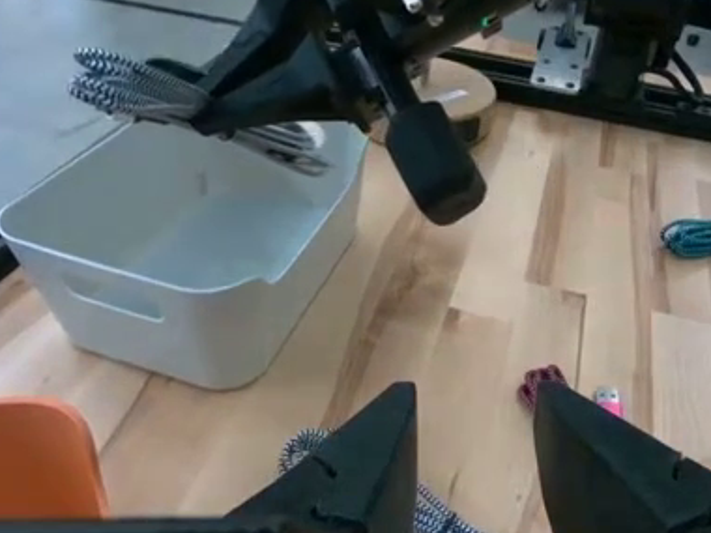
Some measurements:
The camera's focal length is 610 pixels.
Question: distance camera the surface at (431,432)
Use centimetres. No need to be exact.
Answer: 32 centimetres

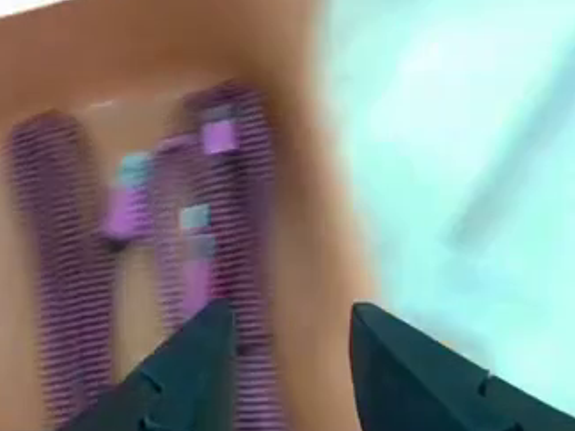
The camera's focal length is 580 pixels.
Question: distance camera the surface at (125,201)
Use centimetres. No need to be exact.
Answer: 20 centimetres

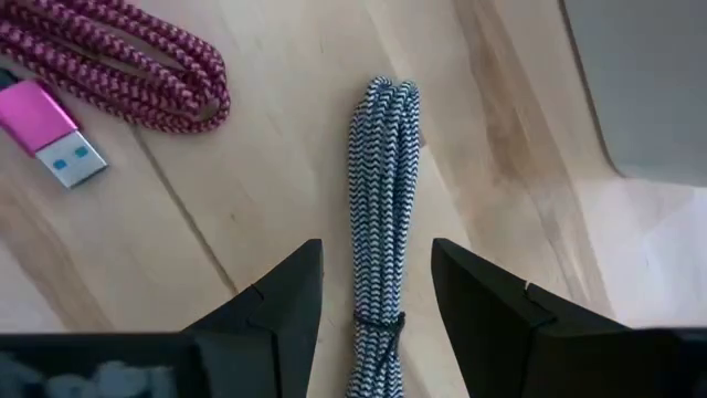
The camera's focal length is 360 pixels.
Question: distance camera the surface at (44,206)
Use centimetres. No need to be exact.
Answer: 10 centimetres

